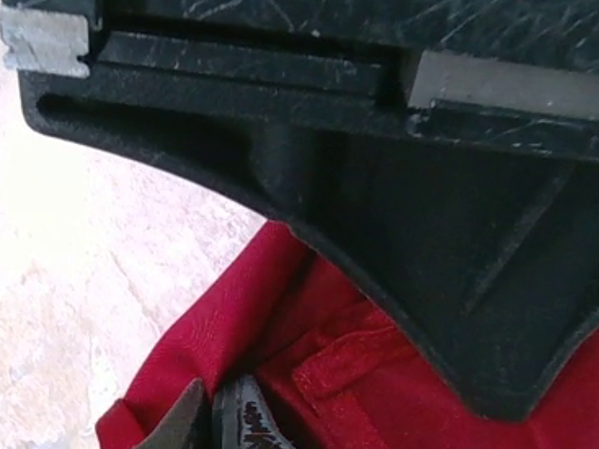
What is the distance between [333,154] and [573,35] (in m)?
0.041

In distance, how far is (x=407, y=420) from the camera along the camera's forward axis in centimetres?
17.1

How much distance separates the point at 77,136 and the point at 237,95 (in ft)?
0.083

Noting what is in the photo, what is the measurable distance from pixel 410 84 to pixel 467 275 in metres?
0.051

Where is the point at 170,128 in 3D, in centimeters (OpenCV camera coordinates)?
(-1.8, -1.3, 9.8)

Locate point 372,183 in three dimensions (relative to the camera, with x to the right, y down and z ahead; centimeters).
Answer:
(1.2, -0.6, 11.4)

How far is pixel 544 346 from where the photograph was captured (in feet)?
0.444

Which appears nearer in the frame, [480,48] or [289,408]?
[480,48]

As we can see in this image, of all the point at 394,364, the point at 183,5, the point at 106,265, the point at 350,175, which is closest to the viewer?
the point at 183,5

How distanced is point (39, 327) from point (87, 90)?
0.150 m

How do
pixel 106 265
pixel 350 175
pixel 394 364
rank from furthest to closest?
1. pixel 106 265
2. pixel 394 364
3. pixel 350 175

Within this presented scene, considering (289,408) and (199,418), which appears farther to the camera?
(289,408)

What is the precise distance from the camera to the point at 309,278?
175 millimetres

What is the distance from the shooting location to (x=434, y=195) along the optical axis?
0.115 m

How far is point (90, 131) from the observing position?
9.3 cm

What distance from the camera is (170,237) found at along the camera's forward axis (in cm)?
19.7

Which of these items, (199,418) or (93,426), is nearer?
(199,418)

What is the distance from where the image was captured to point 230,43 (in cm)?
8.0

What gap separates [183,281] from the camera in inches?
7.73

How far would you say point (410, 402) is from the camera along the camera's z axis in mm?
171

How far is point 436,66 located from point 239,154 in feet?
0.111

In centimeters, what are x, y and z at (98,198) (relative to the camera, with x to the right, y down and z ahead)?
(-5.9, -0.8, 20.5)

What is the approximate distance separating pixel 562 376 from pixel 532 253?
5.1cm
